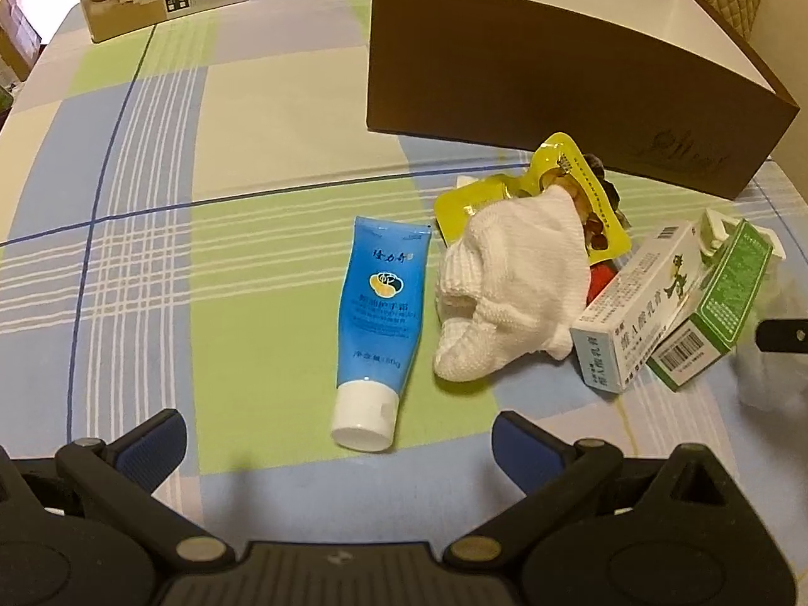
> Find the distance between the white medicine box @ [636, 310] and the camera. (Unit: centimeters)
19.9 cm
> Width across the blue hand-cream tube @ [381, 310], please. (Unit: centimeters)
3.9 cm
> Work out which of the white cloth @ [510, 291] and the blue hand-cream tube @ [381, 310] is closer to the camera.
the white cloth
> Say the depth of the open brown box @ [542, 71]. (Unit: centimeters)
25.3 cm
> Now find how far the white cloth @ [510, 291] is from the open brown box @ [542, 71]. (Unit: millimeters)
169 mm
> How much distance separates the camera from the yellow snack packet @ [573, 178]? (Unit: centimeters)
24.0 cm
